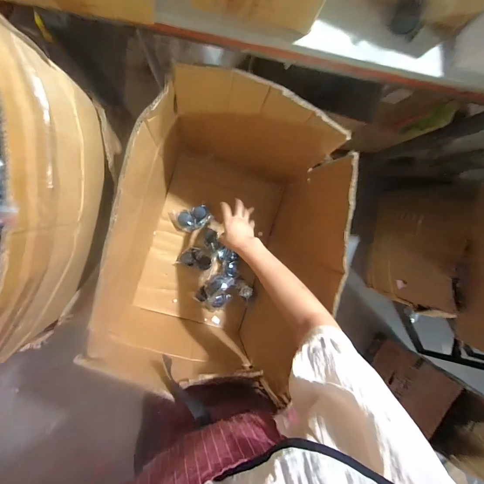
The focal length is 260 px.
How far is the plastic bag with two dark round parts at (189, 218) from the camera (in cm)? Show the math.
Endpoints: (174, 226), (210, 212)
True size: about 12.4 cm
Size in pixels = sqrt((210 - 174)^2 + (226 - 212)^2) = 39 px
Distance = focal length * true size / size in pixels = 260 * 12.4 / 39 = 82.7 cm
